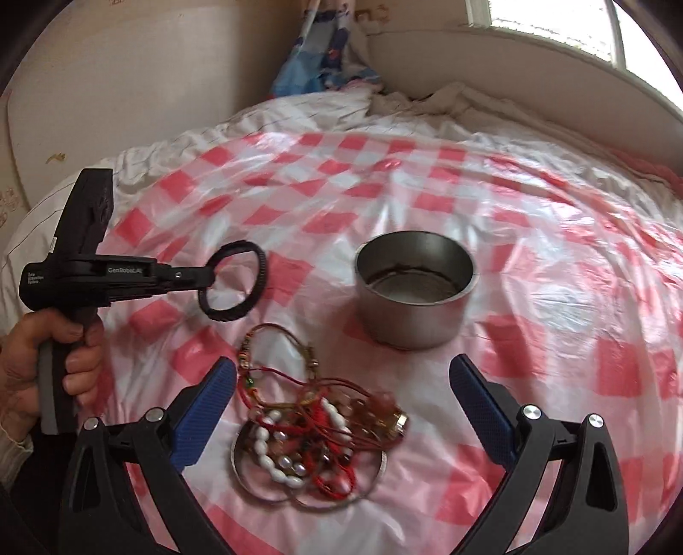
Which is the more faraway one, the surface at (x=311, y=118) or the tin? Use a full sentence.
Of the surface at (x=311, y=118) and the tin, the one sitting further away is the surface at (x=311, y=118).

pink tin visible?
No.

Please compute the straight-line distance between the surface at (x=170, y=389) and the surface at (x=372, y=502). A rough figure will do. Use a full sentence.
From the surface at (x=170, y=389) to the surface at (x=372, y=502) it is 163mm.

